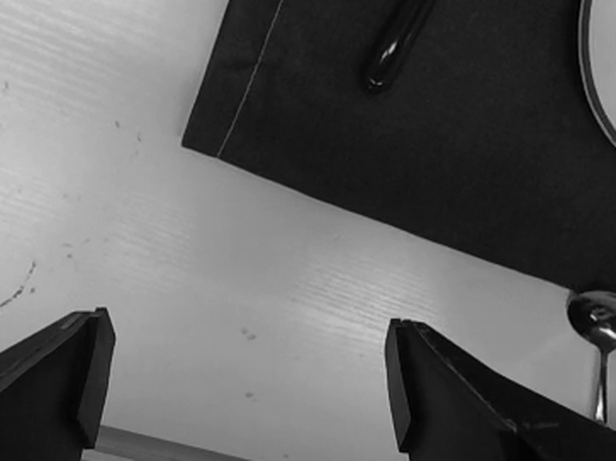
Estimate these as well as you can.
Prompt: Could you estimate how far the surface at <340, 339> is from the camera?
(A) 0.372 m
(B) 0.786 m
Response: A

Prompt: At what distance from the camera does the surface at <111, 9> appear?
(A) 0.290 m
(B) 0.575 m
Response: A

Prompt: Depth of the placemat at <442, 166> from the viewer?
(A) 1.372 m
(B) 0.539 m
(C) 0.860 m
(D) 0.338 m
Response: D

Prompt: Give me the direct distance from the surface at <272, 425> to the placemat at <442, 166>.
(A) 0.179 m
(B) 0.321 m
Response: A

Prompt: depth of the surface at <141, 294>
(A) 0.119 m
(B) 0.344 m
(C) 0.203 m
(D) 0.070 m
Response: B

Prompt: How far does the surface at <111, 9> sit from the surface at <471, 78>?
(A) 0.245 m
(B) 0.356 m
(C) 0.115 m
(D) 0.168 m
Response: D

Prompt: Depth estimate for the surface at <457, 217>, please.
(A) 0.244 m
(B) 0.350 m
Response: B

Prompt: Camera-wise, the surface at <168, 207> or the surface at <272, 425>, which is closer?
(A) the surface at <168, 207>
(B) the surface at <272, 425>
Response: A

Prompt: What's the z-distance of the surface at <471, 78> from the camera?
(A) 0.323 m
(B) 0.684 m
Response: A

